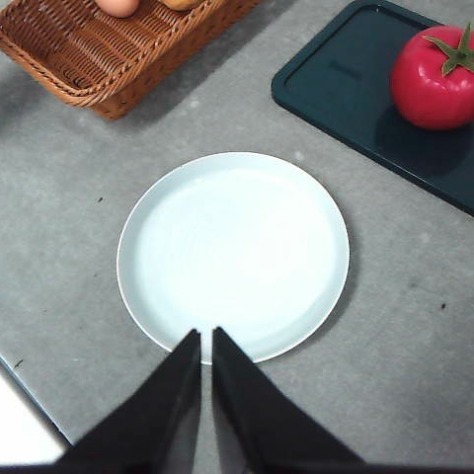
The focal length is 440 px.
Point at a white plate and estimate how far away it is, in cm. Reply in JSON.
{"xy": [234, 242], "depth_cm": 37.1}
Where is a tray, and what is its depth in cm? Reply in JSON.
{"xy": [333, 84], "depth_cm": 42.4}
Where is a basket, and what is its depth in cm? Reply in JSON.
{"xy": [99, 61], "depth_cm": 48.8}
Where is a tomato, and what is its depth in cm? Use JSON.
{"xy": [447, 71], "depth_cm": 33.1}
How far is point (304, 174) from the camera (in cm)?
37.1
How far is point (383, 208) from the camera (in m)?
0.36
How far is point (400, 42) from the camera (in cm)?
43.2
